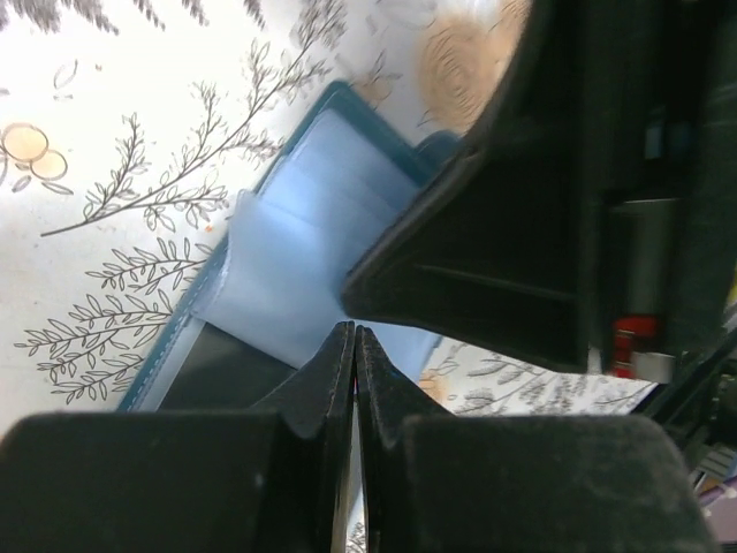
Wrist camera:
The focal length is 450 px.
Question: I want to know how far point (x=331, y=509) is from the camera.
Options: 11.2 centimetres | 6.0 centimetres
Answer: 6.0 centimetres

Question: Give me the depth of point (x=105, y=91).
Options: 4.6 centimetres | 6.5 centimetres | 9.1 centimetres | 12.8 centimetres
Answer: 12.8 centimetres

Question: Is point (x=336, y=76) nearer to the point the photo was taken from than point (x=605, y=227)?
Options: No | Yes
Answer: No

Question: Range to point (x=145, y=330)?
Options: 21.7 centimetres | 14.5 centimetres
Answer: 14.5 centimetres

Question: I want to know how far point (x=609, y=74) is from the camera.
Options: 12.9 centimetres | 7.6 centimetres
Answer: 7.6 centimetres

